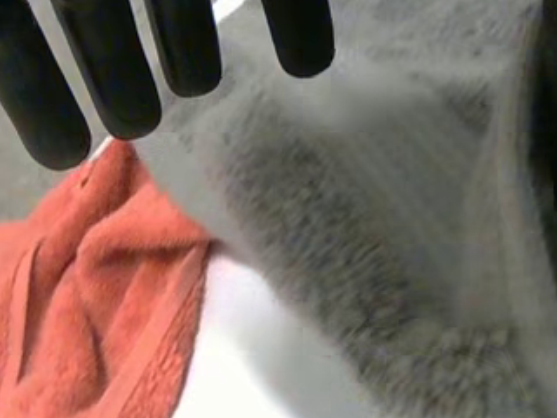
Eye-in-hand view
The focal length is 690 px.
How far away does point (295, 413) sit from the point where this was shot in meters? Estimated at 0.186 metres.
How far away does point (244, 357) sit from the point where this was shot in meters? Estimated at 0.223 metres.
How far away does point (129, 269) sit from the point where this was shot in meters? Estimated at 0.296 metres.
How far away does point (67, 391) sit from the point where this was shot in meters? Estimated at 0.252 metres.
